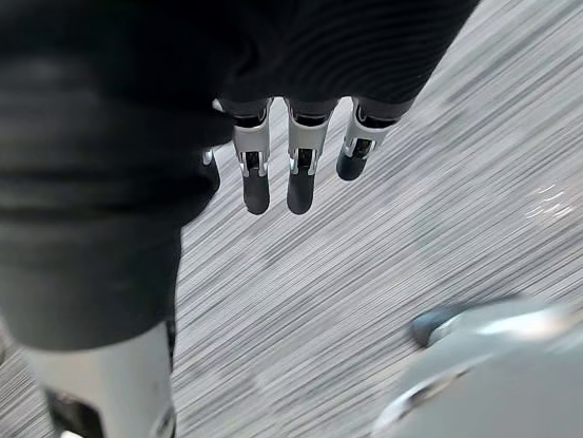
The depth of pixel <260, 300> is 24.7 inches.
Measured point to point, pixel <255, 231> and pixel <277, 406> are 13.3 inches apart.
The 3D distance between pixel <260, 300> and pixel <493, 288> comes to 15.6 inches.
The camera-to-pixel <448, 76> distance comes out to 21.2 inches.
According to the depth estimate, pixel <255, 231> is 25.4 inches from the camera.
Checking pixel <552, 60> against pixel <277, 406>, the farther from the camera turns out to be pixel <277, 406>.
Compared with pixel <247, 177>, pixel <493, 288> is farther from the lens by 12.9 inches.
